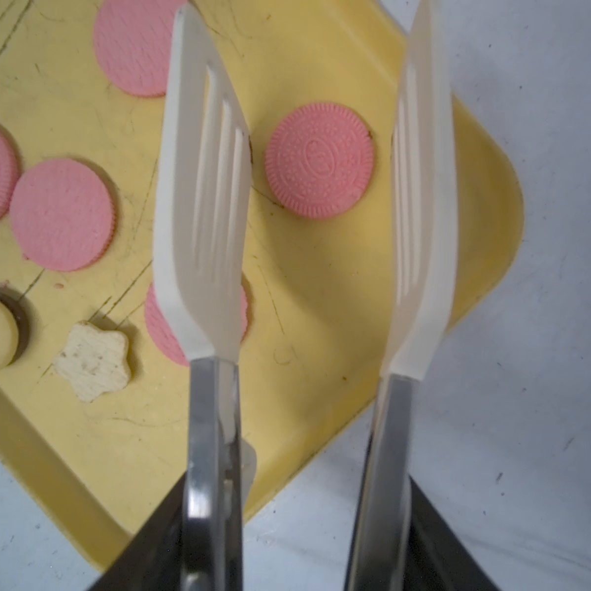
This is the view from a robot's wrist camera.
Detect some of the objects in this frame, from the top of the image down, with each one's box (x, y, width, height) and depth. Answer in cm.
pink round cookie: [93, 0, 92, 97], 13.4 cm
pink round cookie: [265, 103, 109, 116], 13.3 cm
pink round cookie: [10, 159, 106, 113], 13.6 cm
pink round cookie: [144, 283, 104, 83], 13.7 cm
star-shaped cookie: [53, 322, 78, 80], 13.6 cm

